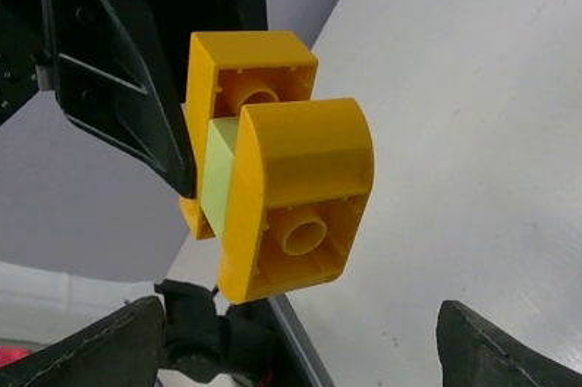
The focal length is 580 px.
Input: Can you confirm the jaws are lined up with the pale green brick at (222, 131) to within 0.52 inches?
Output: no
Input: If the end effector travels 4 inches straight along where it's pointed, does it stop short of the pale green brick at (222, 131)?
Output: no
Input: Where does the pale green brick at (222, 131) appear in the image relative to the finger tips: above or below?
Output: above
